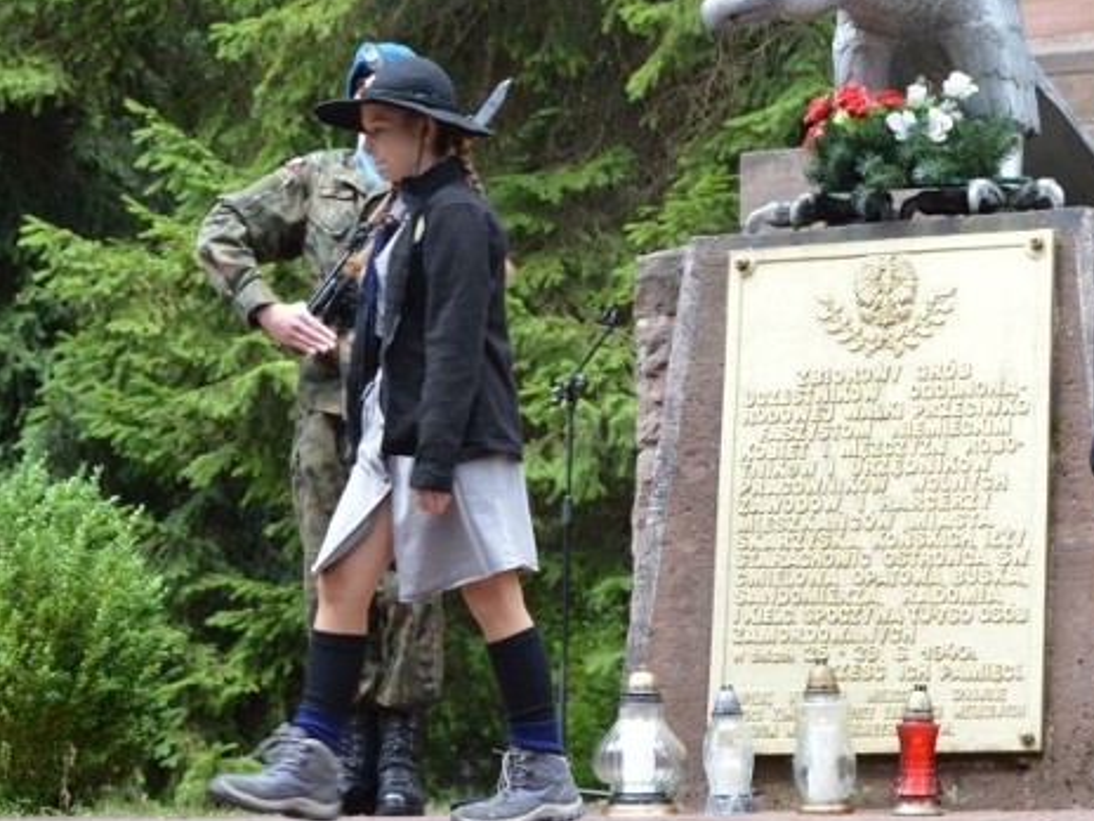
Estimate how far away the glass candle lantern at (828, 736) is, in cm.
748.4
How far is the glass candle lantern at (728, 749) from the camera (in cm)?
758.4
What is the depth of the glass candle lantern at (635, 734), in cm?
751.2
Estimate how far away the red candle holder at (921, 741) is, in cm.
740.6
